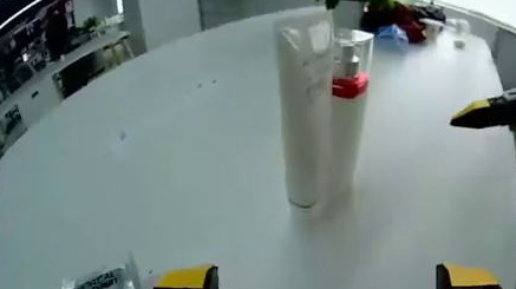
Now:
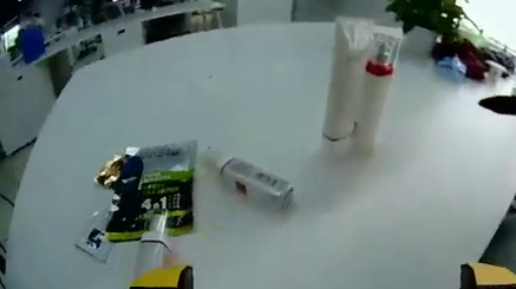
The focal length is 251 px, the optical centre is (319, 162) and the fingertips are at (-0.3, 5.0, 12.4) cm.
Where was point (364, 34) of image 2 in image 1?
[322, 37]
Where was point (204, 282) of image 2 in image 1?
out of view
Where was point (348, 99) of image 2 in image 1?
[319, 152]
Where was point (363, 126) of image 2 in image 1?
[335, 165]
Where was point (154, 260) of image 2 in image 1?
out of view
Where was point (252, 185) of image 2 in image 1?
out of view
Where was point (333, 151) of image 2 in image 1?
[308, 219]
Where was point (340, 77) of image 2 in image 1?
[299, 117]
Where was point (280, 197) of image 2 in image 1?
out of view
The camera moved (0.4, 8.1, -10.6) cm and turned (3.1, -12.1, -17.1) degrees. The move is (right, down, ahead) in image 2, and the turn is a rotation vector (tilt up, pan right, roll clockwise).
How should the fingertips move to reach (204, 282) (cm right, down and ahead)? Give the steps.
In image 1: out of view, so can't triangulate
Depth ≈ 19.1 cm
Right of the camera ≈ -10.5 cm
Down from the camera ≈ 10.9 cm
Offset = (right, down, depth) − fingertips = (-10.5, 10.9, 19.1) − (-0.3, 5.0, 12.4) = (-10.2, 5.9, 6.7) cm
Would the fingertips close on that exact spot? no
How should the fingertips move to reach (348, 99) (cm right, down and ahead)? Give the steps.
In image 1: (319, 152)
Lens distortion: small
Corrected for the turn = (319, 152) rotated by (-3.1, 12.1, 17.1) degrees = (373, 174)
Shift in y = 174 − 99 = 75 px
Pixels from centre = 174 − 162 = 12 px
Depth = (focal length × move down − pixels from centre × move ahead) / shift = (251 × 8.1 − 12 × (-10.6)) / 75 = (2033.1 − (-127.2)) / 75 = 2160.3 / 75 = 28.8 cm
Right of the camera ≈ 3.4 cm
Down from the camera ≈ -7.4 cm
Offset = (right, down, depth) − fingertips = (3.4, -7.4, 28.8) − (-0.3, 5.0, 12.4) = (3.7, -12.4, 16.4) cm
Would the fingertips close on that exact spot? no
